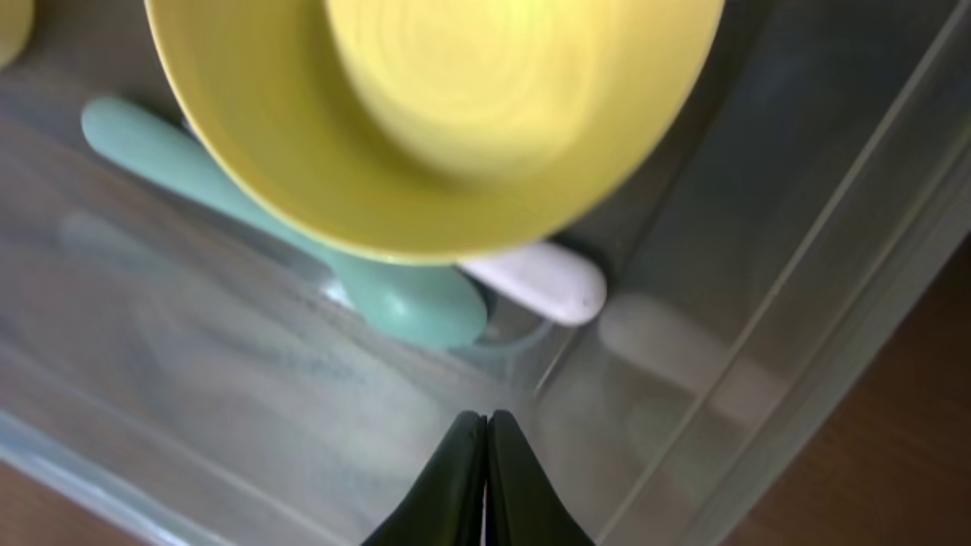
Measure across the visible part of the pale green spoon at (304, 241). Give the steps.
Actual span ~ 16.9 cm
Edge pixels: (81, 127), (481, 332)
Apparent span = sqrt((481 - 81)**2 + (332 - 127)**2) = 449 px
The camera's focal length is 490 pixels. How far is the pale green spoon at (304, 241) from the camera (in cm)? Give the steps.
Distance from the camera = focal length * actual span / apparent span = 490 * 16.9 / 449 = 18.4 cm
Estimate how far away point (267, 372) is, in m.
0.191
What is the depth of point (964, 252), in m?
0.151
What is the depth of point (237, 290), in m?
0.187
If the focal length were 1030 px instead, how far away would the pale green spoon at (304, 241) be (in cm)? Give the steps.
Distance from the camera = focal length * actual span / apparent span = 1030 * 16.9 / 449 = 38.8 cm
